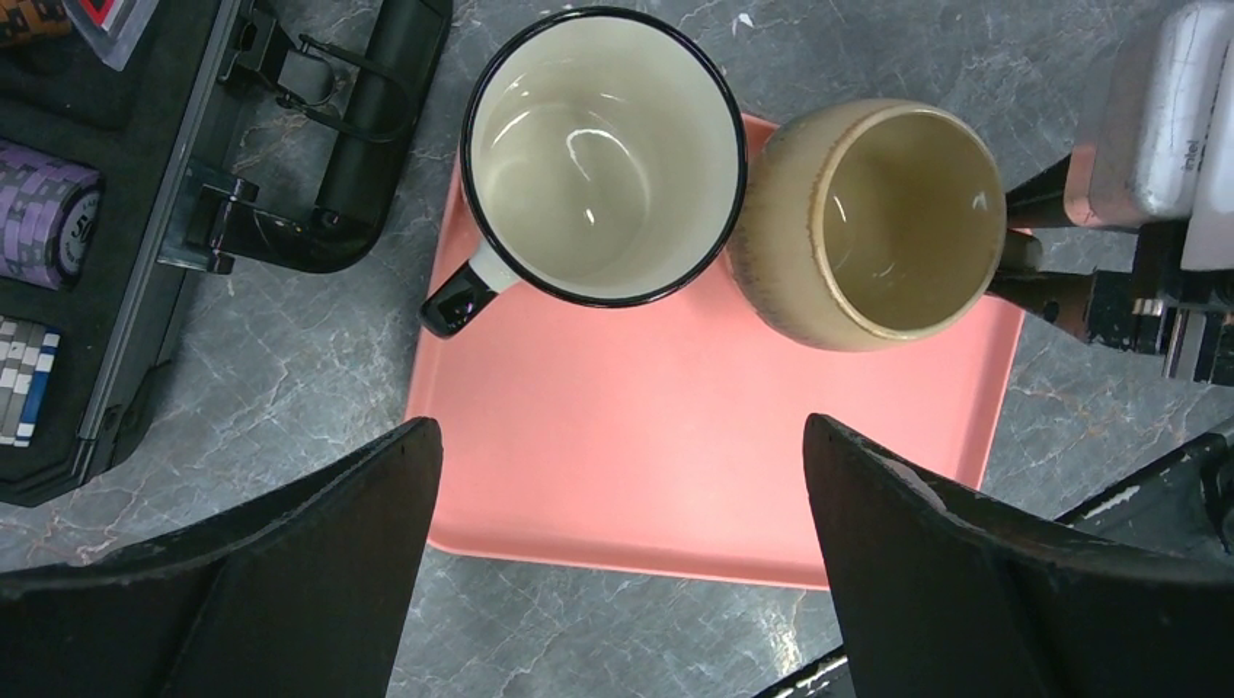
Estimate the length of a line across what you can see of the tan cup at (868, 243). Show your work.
Actual span: about 8.9 cm
Edges: (868, 101), (868, 349)
Span in pixels = 349 - 101 = 248 px
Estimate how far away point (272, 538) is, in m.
0.08
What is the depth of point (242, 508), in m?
0.09
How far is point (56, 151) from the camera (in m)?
0.19
